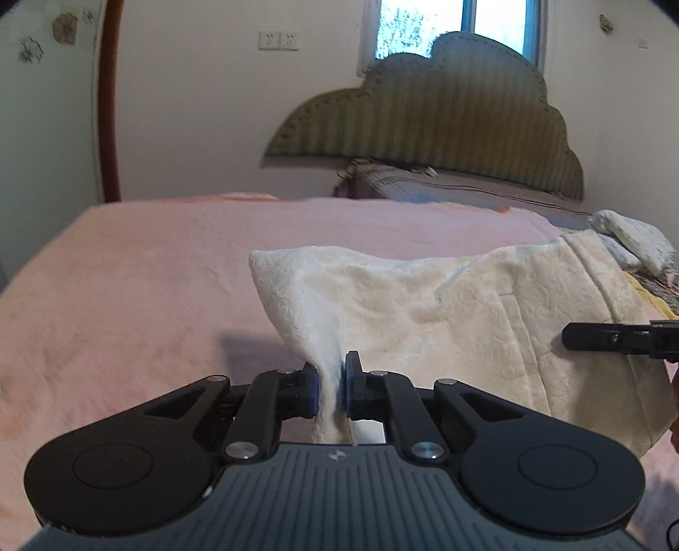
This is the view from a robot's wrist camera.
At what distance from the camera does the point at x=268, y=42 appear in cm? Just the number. 103.2
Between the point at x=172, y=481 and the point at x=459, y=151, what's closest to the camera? point at x=172, y=481
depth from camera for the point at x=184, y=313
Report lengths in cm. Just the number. 30.3
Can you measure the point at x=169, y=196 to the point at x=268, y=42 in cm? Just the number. 83.4
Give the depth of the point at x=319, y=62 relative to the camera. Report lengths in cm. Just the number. 112.5
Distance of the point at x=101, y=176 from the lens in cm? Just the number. 108.9
